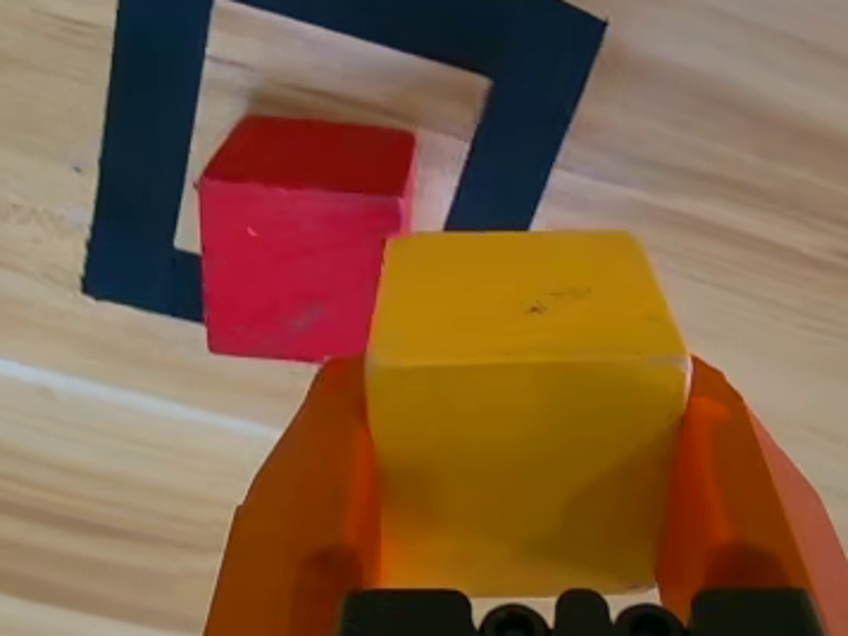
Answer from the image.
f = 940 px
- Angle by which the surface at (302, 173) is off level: 90°
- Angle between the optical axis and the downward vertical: 30°
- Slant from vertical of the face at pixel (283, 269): 88°
